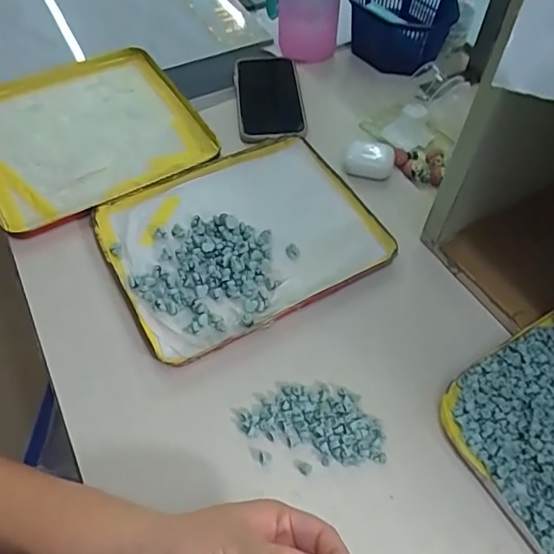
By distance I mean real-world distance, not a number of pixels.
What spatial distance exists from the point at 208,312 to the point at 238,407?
8.9 cm

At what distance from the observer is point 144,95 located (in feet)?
2.162

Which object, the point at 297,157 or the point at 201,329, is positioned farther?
the point at 297,157

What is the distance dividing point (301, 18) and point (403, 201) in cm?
31.6

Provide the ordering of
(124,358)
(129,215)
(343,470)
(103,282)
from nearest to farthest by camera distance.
(343,470)
(124,358)
(103,282)
(129,215)

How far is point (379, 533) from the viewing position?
0.360 m

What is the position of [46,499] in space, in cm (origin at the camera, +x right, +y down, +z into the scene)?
(-15.1, 14.6, 33.4)

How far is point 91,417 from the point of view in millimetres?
395

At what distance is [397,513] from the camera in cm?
36.7

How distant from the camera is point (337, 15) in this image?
0.707 meters

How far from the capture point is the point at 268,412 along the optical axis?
40.0 centimetres

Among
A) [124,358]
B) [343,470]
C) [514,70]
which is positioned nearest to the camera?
[514,70]

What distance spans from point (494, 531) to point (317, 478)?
126 mm

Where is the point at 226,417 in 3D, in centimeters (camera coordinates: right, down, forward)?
(-4.0, 11.0, 40.0)

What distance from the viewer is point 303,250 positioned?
499 mm

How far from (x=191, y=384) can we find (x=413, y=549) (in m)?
0.202

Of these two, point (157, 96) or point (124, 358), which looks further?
point (157, 96)

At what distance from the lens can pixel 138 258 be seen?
1.622ft

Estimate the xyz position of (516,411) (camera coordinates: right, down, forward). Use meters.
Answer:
(0.182, 0.102, 0.388)

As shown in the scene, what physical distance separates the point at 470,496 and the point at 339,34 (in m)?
0.605

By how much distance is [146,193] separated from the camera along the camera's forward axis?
540 mm

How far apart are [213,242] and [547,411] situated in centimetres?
31.7

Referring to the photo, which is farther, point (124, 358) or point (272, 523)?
point (124, 358)
